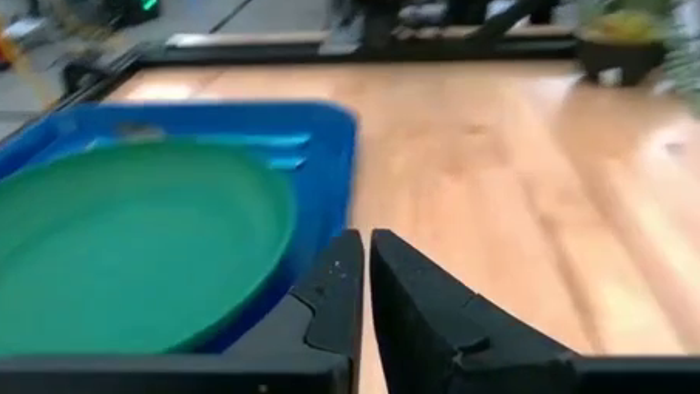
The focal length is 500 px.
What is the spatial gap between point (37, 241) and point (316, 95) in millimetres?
363

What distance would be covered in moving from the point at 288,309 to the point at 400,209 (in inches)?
13.52

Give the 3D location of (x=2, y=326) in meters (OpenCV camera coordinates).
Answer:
(-0.215, 0.080, 0.298)

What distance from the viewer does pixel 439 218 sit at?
0.398 m

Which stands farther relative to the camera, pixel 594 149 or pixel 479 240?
pixel 594 149

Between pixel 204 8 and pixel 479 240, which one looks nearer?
pixel 479 240

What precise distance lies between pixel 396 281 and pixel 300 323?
2.2 cm

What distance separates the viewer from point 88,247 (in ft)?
1.195

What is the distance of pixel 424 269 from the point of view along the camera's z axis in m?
0.086

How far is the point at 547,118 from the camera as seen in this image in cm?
54.5

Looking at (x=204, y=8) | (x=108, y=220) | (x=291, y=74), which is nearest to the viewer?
(x=108, y=220)

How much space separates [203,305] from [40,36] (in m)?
4.701

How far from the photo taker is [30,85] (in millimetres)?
3374

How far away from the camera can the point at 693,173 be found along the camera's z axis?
438 mm

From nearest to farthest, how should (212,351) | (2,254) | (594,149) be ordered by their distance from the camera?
(212,351) < (2,254) < (594,149)

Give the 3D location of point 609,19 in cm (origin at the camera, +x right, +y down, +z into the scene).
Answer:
(30.1, -20.7, 58.7)

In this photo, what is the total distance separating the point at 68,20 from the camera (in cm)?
407.0

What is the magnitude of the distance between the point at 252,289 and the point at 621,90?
1.723 ft

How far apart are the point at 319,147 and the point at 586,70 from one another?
353mm

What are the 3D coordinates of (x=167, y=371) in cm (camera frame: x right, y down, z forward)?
(-1.3, 1.2, 3.5)

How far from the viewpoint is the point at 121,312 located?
1.021 feet

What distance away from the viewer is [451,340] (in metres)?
0.063

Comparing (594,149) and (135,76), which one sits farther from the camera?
(135,76)
